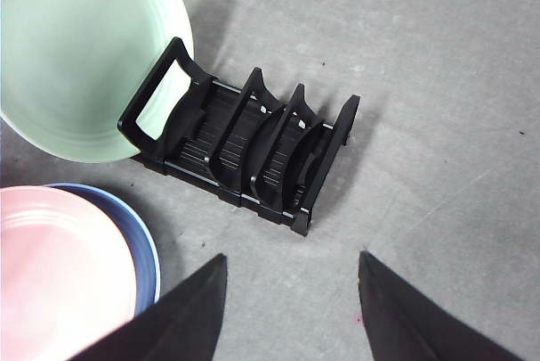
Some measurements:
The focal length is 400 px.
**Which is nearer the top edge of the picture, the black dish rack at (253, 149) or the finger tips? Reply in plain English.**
The black dish rack at (253, 149) is nearer the top of the picture than the finger tips.

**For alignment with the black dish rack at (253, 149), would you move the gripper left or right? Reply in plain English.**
From the hand's current position, the black dish rack at (253, 149) is to the left.

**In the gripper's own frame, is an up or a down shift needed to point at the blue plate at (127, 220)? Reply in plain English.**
In gripper coordinates, pointing straight at the blue plate at (127, 220) requires the gripper to move down.

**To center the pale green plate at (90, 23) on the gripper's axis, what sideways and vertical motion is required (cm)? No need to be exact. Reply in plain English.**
The sideways and vertical offset from the gripper's axis to the pale green plate at (90, 23) is 17cm to the left and 6cm up.

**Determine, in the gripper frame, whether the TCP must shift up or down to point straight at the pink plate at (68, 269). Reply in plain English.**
To aim directly at the pink plate at (68, 269), the end effector must shift, in its own frame, down.

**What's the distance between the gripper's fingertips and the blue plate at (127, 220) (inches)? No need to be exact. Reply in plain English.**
The blue plate at (127, 220) lies roughly 12in from the fingertips.

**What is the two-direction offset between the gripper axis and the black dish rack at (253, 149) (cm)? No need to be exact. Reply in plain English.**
To line the gripper up with the black dish rack at (253, 149) in its own frame, it should move 4cm to the left and 5cm down.

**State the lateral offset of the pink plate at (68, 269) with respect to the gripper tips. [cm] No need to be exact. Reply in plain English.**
Relative to the jaws, the side-to-side position of the pink plate at (68, 269) is 21cm to the left.

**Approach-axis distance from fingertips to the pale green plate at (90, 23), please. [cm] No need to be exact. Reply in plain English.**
The along-axis distance from the fingertips to the pale green plate at (90, 23) works out to 27cm.

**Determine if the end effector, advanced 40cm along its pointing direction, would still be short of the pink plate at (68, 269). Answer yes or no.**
no

